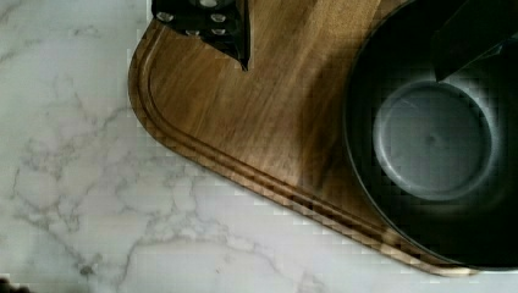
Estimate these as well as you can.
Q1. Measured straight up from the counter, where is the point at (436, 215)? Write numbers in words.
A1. one inch

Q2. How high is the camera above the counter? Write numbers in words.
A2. twelve inches

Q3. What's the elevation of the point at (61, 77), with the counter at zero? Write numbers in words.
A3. zero inches

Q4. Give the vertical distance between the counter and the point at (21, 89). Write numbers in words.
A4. zero inches

